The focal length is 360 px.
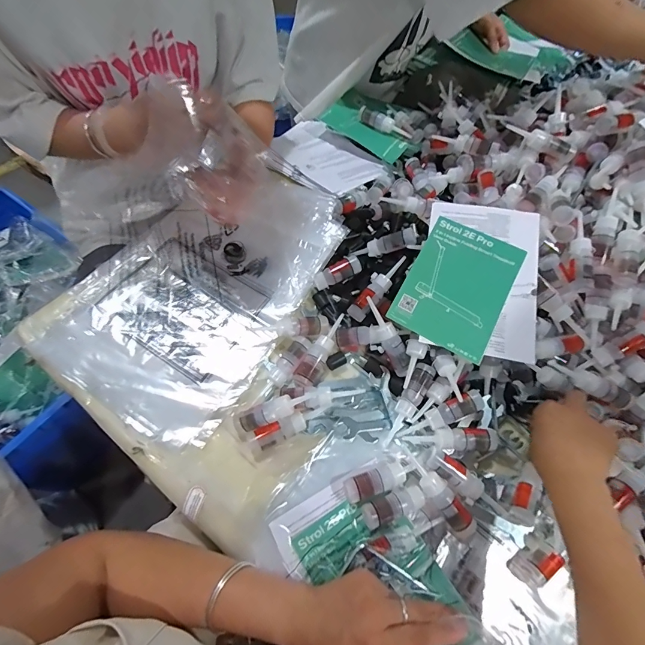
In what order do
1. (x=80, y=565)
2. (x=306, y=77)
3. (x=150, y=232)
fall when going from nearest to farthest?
(x=80, y=565) < (x=150, y=232) < (x=306, y=77)

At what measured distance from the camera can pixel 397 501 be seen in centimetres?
41.0

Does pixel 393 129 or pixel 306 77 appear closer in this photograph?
pixel 393 129

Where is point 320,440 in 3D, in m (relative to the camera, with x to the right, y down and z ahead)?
(-0.003, 0.143, 0.437)

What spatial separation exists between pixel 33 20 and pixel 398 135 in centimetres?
55.9

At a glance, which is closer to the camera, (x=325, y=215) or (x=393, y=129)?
(x=325, y=215)

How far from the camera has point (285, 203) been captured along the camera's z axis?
1.861ft

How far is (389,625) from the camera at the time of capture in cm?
30.7

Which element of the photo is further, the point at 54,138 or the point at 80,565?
the point at 54,138

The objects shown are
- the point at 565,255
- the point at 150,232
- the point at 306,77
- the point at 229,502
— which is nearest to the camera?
the point at 229,502

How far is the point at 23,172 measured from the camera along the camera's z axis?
4.986 ft

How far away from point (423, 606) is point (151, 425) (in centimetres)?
34.1

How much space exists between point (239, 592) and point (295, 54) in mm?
921

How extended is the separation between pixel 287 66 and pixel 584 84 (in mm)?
572

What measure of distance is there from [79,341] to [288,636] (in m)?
0.40

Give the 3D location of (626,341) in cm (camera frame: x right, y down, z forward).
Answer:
(38.4, 2.5, 45.5)

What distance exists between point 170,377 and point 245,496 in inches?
6.71

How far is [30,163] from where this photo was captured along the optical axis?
1.51 metres

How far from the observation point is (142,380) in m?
0.45

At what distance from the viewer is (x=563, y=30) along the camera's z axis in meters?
0.49

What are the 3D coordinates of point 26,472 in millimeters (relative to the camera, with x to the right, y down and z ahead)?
(-633, 319, 769)

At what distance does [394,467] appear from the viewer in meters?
0.42

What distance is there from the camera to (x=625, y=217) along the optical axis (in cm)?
48.8
